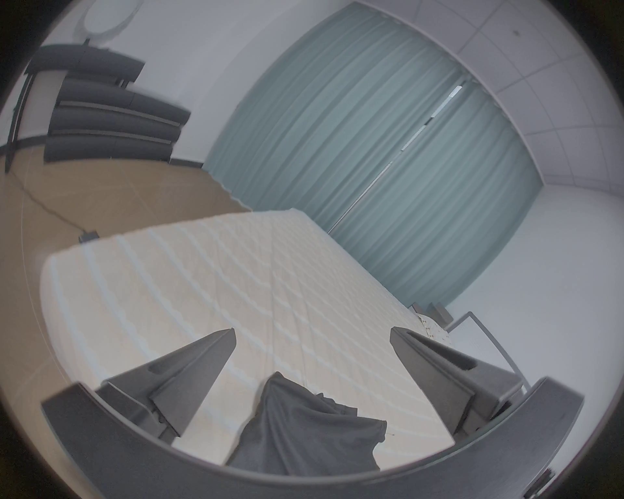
depth reading for the spot at pixel column 441, row 216:
1.38 m
range to the spot at pixel column 290, row 218:
1.05 m
range to the spot at pixel column 162, row 302:
0.22 m
camera range to the spot at pixel column 348, row 125:
1.30 m
